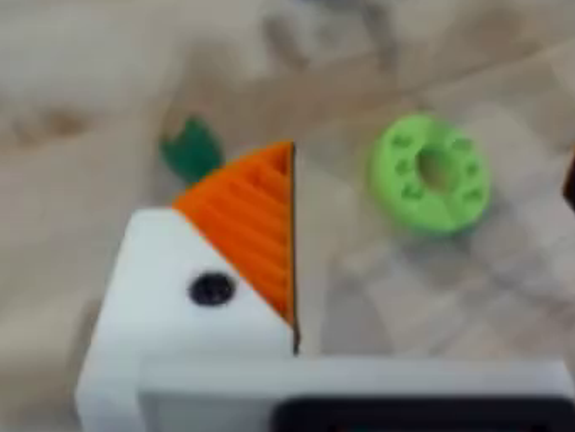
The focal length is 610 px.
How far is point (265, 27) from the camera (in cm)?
46.6
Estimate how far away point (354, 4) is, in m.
0.510
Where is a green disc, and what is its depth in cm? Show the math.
Pixel: (430, 178)
Edges: (375, 149), (486, 205)
Span in the image = √((486 − 375)² + (205 − 149)²) = 124 px
Physical span ≈ 9.0 cm
Depth = focal length × physical span / span in the image = 610 × 9.0 / 124 = 44.3 cm
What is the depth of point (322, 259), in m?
0.401
